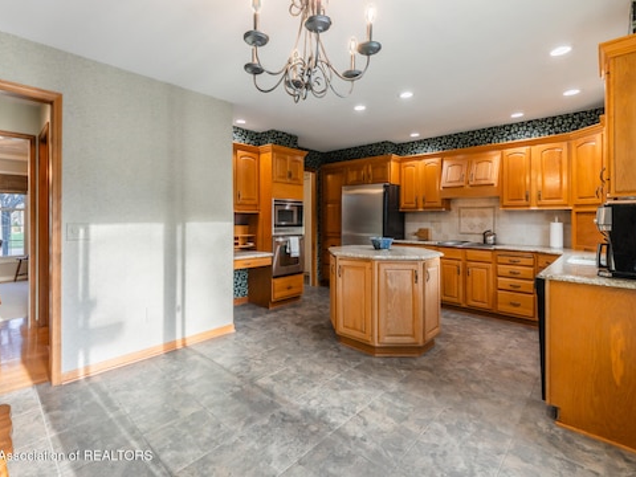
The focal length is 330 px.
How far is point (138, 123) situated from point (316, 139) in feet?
10.5

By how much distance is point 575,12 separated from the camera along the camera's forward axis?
2289mm

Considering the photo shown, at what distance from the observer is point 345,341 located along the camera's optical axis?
11.2 ft

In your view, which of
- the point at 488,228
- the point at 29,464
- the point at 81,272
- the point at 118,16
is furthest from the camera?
the point at 488,228

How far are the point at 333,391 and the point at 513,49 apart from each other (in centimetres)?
296

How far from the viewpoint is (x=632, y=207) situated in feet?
7.14

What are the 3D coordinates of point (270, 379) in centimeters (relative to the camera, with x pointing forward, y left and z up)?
(260, 39, -112)

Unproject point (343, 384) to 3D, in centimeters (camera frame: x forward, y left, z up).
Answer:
(259, -18, -113)

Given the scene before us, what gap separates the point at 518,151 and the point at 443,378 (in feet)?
11.0

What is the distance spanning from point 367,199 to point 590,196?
274 cm

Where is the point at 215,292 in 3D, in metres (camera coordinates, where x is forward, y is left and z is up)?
(3.54, 1.14, -0.59)

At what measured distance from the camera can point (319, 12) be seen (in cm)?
156

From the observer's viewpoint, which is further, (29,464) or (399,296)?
(399,296)

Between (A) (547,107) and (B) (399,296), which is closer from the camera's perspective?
(B) (399,296)

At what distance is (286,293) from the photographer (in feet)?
16.3

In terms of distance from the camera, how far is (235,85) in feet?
10.5

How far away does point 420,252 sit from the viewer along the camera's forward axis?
337 cm

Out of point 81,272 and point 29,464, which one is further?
point 81,272

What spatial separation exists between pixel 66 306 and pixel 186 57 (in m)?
2.23

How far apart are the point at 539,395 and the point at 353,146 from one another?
15.3ft

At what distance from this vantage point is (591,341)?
6.98 ft

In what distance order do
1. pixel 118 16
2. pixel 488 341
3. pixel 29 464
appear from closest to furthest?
pixel 29 464 → pixel 118 16 → pixel 488 341

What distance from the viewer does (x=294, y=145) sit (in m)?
5.39
